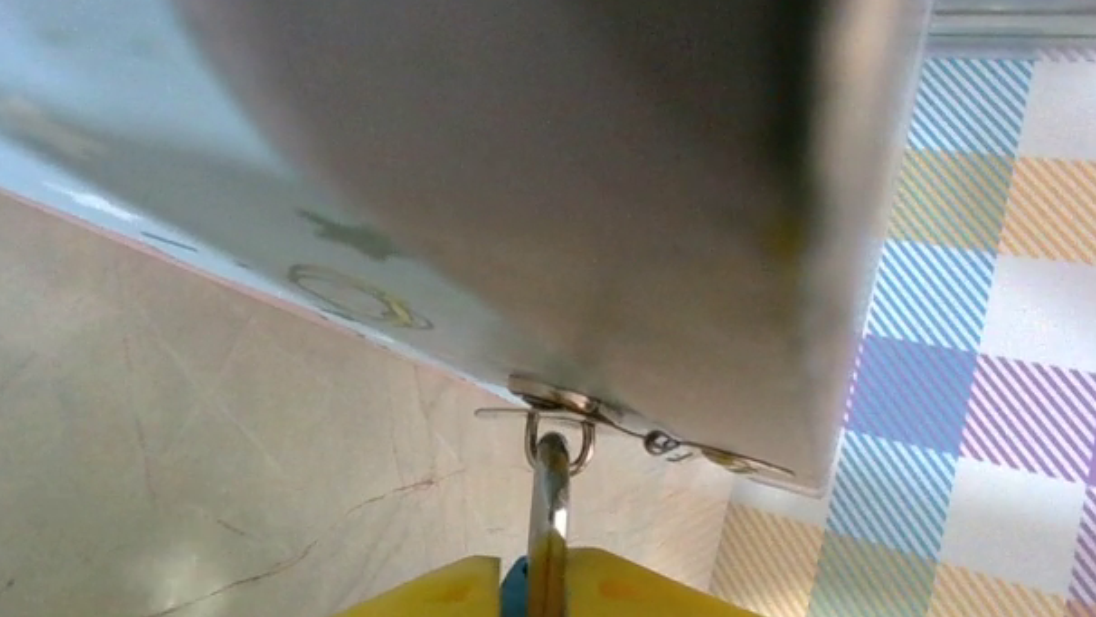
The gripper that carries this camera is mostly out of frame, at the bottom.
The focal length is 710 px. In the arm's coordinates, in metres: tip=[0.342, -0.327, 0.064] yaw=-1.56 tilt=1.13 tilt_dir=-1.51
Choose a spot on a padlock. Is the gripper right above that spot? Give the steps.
Padlock: pixel (516, 603)
Spot straight below the gripper: (282, 506)
Error right in the picture ≈ -0.006 m, ignoring height (the point only appears right of the landing spot because of the viewpoint)
Error up in the picture ≈ 0.004 m
Picture right, in the arm's axes = (cos(yaw), sin(yaw)) = (cos(-1.56), sin(-1.56)) = (0.011, -1.000)
Picture up, in the arm's axes = (-sin(yaw), cos(yaw)) = (1.000, 0.011)
Move = error right · picture right + error up · picture up = -0.006 · (0.011, -1.000) + 0.004 · (1.000, 0.011) = (0.004, 0.006) m
Goal = tip + move = (0.342, -0.327) + (0.004, 0.006) = (0.346, -0.321) m
Distance to move = √(0.004² + 0.006²) = 0.007 m
Lined up (within 0.02 m)? 0.007 < 0.02, so yes
